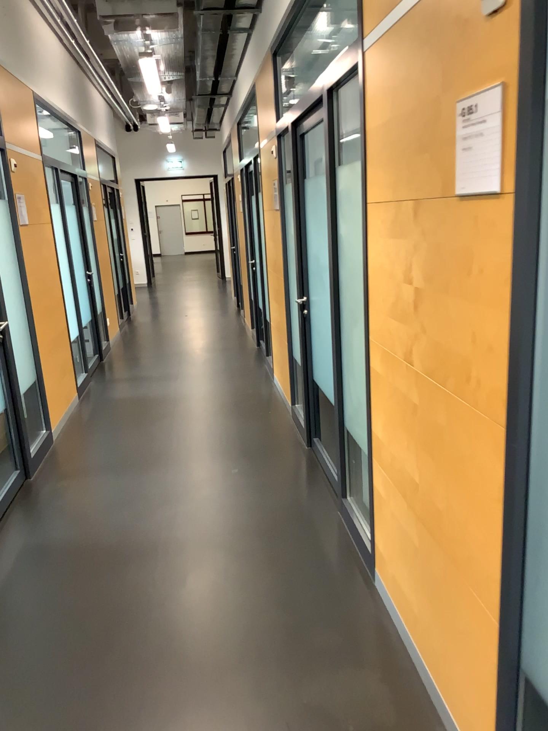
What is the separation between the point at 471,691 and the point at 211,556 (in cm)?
146

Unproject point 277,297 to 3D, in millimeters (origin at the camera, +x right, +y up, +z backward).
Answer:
(32, 469, -4691)

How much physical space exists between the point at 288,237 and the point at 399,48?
2.64 m

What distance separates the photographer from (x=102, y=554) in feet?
9.59

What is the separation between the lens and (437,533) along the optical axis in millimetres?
1783

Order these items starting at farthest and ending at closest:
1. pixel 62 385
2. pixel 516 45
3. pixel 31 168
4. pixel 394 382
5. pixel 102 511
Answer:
pixel 62 385 > pixel 31 168 > pixel 102 511 > pixel 394 382 > pixel 516 45

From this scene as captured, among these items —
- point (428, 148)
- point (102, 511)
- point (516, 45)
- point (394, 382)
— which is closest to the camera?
point (516, 45)

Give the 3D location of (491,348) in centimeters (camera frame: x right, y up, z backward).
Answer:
(49, 2, -135)

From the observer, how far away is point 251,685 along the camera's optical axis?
207 centimetres

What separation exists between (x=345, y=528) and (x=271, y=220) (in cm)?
242

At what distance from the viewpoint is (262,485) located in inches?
139

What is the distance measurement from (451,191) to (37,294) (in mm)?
3576

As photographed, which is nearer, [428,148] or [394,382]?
[428,148]

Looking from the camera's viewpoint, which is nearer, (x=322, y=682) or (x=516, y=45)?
(x=516, y=45)

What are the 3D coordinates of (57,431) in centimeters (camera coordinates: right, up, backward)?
(-164, -56, -460)

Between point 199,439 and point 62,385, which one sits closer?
point 199,439

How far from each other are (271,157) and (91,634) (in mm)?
3261

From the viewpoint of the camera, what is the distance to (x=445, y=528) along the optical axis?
171cm

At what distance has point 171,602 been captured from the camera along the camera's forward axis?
252cm

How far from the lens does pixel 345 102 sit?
2.92 m

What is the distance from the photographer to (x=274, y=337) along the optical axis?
16.3 ft

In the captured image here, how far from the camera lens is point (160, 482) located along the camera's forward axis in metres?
3.65

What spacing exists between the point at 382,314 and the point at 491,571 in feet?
3.09
